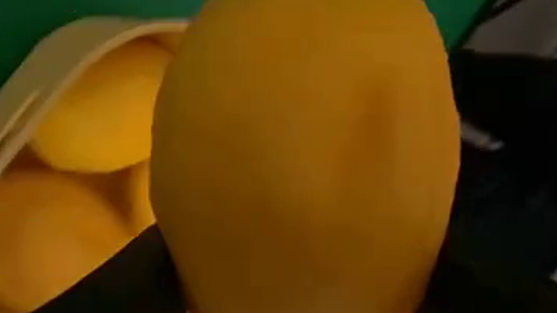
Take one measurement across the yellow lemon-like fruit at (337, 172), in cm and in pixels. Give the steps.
True size ~ 4.7 cm
Opposite edges: (151, 172), (456, 172)
Apparent size = 456 - 151 = 305 px
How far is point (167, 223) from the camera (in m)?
0.082
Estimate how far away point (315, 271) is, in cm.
7.5
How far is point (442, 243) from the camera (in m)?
0.086
